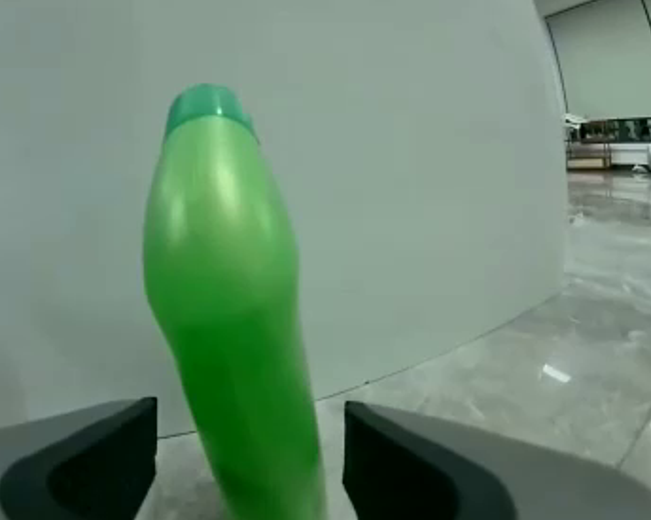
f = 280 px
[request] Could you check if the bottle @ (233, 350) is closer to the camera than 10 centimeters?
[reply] yes
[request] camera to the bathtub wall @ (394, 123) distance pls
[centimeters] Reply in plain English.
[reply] The distance between the lens and the bathtub wall @ (394, 123) is 23.4 centimeters.
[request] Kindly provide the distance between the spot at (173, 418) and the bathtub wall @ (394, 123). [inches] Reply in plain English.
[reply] Measured in 3D, the distance from the spot at (173, 418) to the bathtub wall @ (394, 123) is 12.5 inches.
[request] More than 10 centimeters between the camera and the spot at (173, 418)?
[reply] yes
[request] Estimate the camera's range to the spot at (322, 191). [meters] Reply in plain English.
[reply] From the viewpoint of this photo, the spot at (322, 191) is 0.219 meters away.
